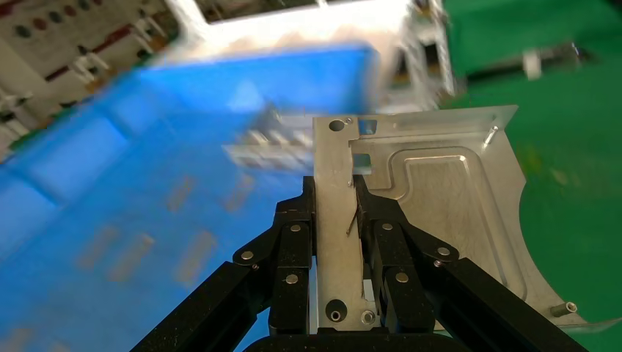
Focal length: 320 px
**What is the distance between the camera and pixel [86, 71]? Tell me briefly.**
The camera sees pixel [86, 71] at a depth of 291 centimeters.

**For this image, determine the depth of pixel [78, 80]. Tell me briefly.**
Pixel [78, 80] has a depth from the camera of 286 centimeters.

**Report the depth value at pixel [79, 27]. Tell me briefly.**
From where the picture was taken, pixel [79, 27] is about 289 centimeters away.

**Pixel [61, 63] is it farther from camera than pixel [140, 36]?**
No

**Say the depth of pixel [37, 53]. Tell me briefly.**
Relative to the camera, pixel [37, 53] sits at a depth of 266 centimeters.

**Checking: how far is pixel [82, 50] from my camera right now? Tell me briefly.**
Pixel [82, 50] has a depth from the camera of 290 centimeters.

